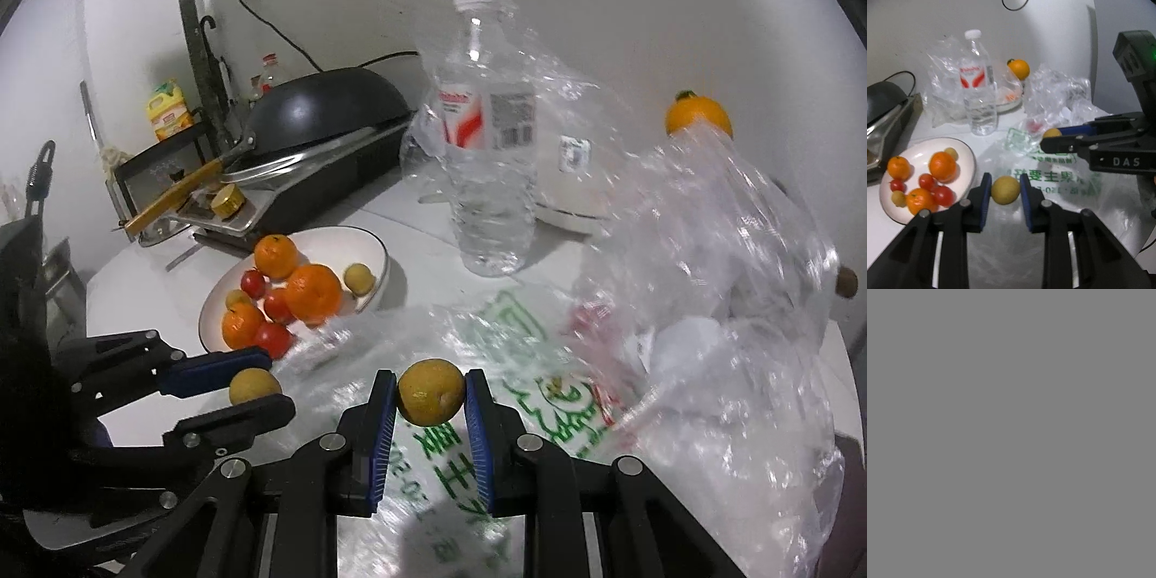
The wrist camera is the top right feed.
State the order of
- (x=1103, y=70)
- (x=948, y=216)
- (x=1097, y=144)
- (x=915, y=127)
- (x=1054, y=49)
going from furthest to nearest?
1. (x=1054, y=49)
2. (x=1103, y=70)
3. (x=915, y=127)
4. (x=1097, y=144)
5. (x=948, y=216)

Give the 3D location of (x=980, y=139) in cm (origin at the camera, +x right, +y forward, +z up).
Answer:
(-6.8, 28.8, 1.1)

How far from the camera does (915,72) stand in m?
0.405

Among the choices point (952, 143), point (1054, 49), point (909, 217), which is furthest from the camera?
point (1054, 49)

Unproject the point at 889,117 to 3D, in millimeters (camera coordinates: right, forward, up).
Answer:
(-302, 231, 66)

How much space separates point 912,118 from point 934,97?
0.218 metres

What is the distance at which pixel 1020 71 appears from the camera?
0.466 meters

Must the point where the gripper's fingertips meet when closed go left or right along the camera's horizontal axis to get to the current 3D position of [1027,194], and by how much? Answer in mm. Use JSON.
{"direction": "right", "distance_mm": 19}

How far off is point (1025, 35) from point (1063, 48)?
0.238 m

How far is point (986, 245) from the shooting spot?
0.117m

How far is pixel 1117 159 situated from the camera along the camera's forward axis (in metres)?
0.066

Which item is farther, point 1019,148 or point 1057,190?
point 1019,148

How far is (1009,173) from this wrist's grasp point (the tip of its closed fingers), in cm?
7.9

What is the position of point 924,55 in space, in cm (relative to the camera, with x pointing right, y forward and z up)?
(-34.9, 38.1, 36.4)

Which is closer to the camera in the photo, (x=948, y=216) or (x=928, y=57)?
(x=948, y=216)

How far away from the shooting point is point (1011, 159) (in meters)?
0.227

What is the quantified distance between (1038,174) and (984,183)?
12.2 centimetres

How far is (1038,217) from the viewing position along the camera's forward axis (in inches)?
2.76

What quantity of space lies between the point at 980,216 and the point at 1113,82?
25.88 inches

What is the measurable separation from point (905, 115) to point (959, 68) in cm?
27.8

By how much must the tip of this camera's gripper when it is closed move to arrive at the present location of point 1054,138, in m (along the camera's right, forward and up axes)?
(0.051, 0.003, 0.040)

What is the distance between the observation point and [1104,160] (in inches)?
2.87

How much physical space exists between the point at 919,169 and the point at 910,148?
50 mm

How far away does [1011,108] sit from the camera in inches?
16.02

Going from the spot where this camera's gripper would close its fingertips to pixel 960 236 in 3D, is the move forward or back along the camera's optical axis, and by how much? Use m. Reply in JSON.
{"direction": "back", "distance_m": 0.081}

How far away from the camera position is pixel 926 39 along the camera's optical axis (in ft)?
1.127
